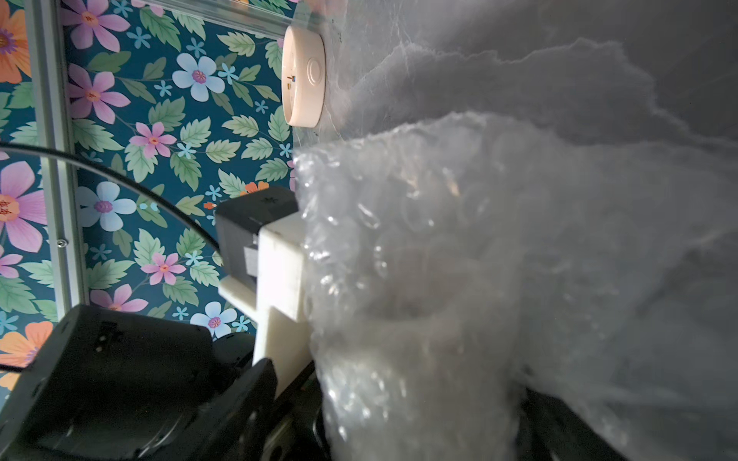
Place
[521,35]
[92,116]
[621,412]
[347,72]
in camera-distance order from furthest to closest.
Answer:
1. [92,116]
2. [347,72]
3. [521,35]
4. [621,412]

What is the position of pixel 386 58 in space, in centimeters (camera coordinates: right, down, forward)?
(0.6, -13.0, 21.6)

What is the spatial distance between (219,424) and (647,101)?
155 mm

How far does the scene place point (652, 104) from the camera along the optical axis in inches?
3.15

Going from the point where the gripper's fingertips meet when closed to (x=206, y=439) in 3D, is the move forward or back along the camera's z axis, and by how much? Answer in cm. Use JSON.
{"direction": "back", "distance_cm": 2.7}

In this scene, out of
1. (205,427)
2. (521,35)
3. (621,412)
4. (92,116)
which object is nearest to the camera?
(205,427)

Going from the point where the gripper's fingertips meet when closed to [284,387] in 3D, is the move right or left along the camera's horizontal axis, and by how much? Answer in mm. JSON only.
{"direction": "left", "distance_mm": 38}

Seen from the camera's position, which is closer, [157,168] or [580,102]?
[580,102]

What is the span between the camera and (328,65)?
13.56 inches

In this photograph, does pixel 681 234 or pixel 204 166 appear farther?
pixel 204 166

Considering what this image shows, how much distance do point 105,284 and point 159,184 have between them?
210 mm

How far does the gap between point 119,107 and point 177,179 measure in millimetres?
150

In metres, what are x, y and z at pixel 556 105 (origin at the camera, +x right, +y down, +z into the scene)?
(0.071, -0.045, 0.104)

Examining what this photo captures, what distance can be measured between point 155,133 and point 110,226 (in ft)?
0.63

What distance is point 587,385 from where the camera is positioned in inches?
3.87

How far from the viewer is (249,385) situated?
81 millimetres

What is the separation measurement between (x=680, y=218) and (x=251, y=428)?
14.3cm

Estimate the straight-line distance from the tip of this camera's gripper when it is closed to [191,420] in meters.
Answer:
0.11

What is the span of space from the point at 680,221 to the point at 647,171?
1.6 centimetres

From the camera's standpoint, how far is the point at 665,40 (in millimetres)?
77

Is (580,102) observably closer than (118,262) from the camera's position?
Yes

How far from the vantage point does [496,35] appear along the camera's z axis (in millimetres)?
126

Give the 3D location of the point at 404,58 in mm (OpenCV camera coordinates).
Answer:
(19, -117, 194)

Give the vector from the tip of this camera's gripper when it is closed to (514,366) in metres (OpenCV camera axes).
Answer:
(0.040, -0.011, -0.017)

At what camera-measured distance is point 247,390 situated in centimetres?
8.0

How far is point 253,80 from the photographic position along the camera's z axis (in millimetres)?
606

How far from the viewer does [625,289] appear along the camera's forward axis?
88 mm
